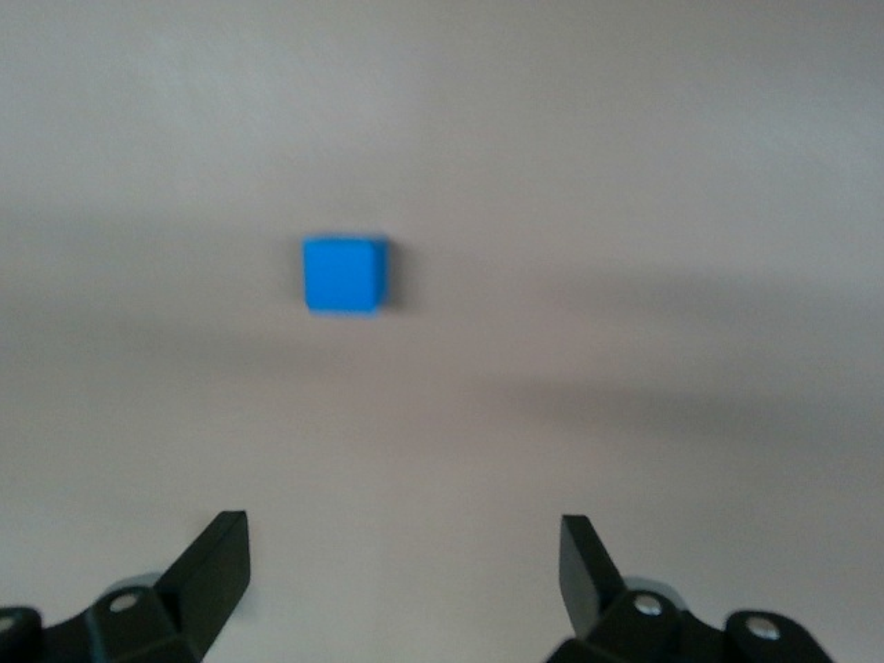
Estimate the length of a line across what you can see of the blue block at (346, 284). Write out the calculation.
True span ≈ 5.2 cm
Edge pixels: (346, 236), (346, 314)
Apparent span = 314 - 236 = 78 px
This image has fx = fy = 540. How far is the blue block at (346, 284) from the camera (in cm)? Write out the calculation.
Distance from the camera = focal length * true span / apparent span = 540 * 5.2 / 78 = 36.0 cm
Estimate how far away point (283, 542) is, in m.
0.484
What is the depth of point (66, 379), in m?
0.454
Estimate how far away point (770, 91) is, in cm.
34.7
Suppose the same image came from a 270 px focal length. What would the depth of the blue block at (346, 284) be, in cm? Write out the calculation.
Distance from the camera = focal length * true span / apparent span = 270 * 5.2 / 78 = 18.0 cm
